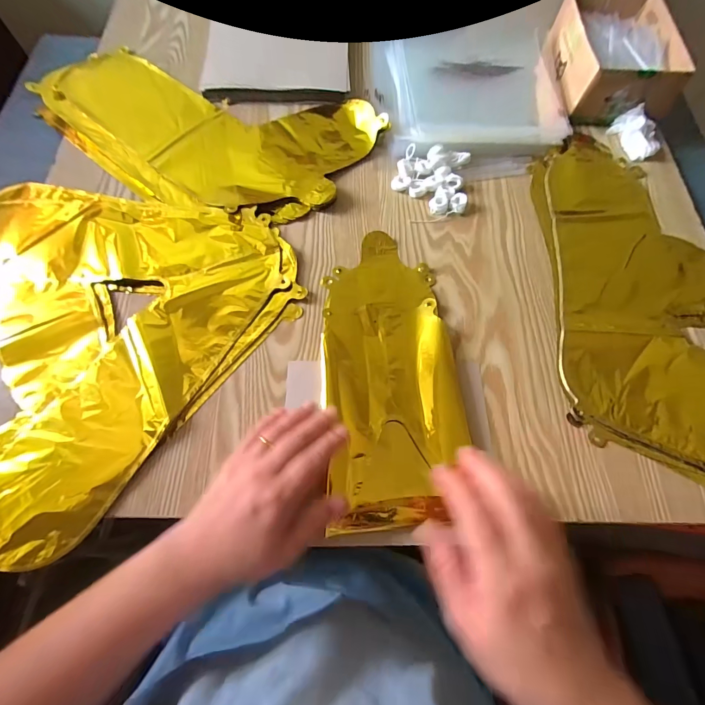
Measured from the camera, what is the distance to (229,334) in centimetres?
36.8

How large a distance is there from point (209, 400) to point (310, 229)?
226 millimetres

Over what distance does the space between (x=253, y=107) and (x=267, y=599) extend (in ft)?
1.986

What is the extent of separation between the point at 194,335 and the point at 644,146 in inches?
24.27

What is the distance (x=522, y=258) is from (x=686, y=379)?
0.203 meters

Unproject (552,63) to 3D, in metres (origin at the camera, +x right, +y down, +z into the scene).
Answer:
(0.292, -0.423, 0.528)

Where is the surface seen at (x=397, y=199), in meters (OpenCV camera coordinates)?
(0.056, -0.191, 0.450)

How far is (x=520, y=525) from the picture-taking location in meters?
0.216

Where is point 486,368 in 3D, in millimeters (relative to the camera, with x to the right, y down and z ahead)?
(137, 16, 368)

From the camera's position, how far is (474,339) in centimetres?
37.9

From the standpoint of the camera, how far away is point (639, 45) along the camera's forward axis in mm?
492

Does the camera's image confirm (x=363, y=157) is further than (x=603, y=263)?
Yes

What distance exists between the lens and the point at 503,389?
0.360 metres

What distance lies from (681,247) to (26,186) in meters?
0.797

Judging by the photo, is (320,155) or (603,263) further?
(320,155)

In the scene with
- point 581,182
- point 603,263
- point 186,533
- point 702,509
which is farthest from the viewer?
point 581,182

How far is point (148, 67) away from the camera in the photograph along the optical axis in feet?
1.728

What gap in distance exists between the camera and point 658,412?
1.153 feet

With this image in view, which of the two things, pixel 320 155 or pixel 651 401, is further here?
pixel 320 155

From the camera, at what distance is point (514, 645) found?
19.1cm

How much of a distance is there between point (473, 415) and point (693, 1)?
175.3 centimetres

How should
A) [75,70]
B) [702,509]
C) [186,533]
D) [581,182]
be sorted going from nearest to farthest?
[186,533] < [702,509] < [581,182] < [75,70]

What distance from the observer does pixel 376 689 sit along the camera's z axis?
0.783 feet
